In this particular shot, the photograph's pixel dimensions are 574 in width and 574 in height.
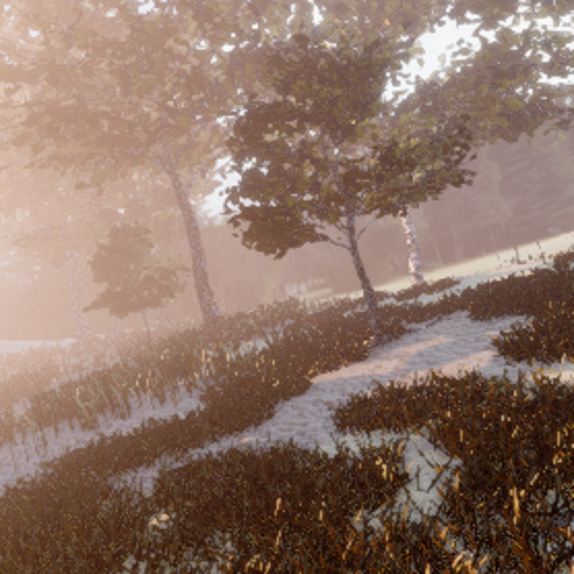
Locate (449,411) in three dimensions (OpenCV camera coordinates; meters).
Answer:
(2.27, 1.77, 9.80)

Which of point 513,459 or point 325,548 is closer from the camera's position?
point 325,548

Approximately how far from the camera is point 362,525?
7.60 m

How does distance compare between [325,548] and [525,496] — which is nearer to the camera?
[325,548]

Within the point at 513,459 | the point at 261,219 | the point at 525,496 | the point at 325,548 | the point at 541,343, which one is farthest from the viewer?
the point at 261,219

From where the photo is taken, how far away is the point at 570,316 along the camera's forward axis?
48.4ft

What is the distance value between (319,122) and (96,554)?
40.6ft

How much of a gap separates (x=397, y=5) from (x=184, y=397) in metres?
28.3

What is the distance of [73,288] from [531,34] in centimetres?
3853

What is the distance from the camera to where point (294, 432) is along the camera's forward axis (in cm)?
1228

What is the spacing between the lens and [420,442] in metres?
9.84

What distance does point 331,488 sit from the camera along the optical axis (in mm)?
8680

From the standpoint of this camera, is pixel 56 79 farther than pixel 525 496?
Yes

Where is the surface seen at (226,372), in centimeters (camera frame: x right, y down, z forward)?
(-205, 271, 2120)

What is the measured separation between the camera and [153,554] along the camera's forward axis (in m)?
8.36

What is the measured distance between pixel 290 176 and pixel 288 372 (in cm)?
544

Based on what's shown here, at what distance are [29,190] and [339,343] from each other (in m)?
40.8

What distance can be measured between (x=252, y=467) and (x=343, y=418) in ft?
8.82

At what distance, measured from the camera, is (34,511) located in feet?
34.3

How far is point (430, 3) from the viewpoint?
1591 inches

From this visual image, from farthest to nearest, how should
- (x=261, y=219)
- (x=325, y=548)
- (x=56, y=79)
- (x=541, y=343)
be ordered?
(x=56, y=79)
(x=261, y=219)
(x=541, y=343)
(x=325, y=548)

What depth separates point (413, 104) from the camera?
119ft

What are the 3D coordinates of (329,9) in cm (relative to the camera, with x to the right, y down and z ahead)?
(239, -1678, 3956)
